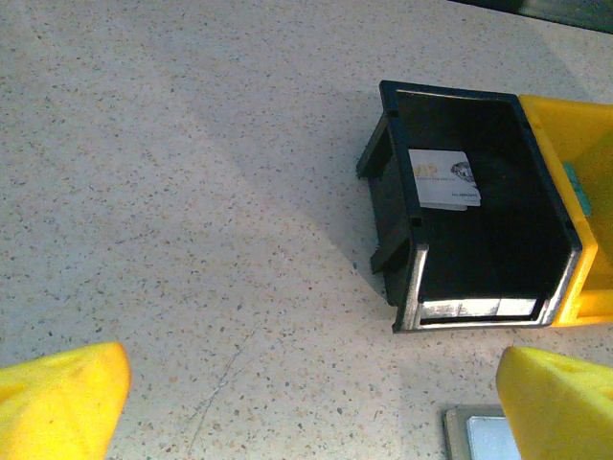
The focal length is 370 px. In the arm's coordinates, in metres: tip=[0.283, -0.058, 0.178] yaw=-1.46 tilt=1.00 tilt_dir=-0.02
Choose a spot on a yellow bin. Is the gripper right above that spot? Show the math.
Yellow bin: pixel (573, 131)
Going straight down, the gripper lands at: (259, 409)
Gap right in the picture ~ 0.259 m
Gap up in the picture ~ 0.227 m
Picture right, in the arm's axes = (cos(yaw), sin(yaw)) = (cos(-1.46), sin(-1.46)) = (0.111, -0.994)
Picture up, in the arm's axes = (-sin(yaw), cos(yaw)) = (0.994, 0.111)
Move = gap right * picture right + gap up * picture up = 0.259 * (0.111, -0.994) + 0.227 * (0.994, 0.111) = (0.254, -0.232) m
New position = tip + move = (0.283, -0.058) + (0.254, -0.232) = (0.537, -0.290) m
Length of the move = sqrt(0.254**2 + (-0.232)**2) = 0.344 m
Lined up (within 0.02 m)? 0.344 >= 0.02, so no
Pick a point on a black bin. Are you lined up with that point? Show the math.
Black bin: pixel (492, 264)
Going straight down, the gripper lands at: (259, 409)
Gap right in the picture ~ 0.185 m
Gap up in the picture ~ 0.112 m
Picture right, in the arm's axes = (cos(yaw), sin(yaw)) = (cos(-1.46), sin(-1.46)) = (0.111, -0.994)
Picture up, in the arm's axes = (-sin(yaw), cos(yaw)) = (0.994, 0.111)
Move = gap right * picture right + gap up * picture up = 0.185 * (0.111, -0.994) + 0.112 * (0.994, 0.111) = (0.132, -0.171) m
New position = tip + move = (0.283, -0.058) + (0.132, -0.171) = (0.415, -0.229) m
Length of the move = sqrt(0.132**2 + (-0.171)**2) = 0.216 m
Lined up (within 0.02 m)? 0.216 >= 0.02, so no
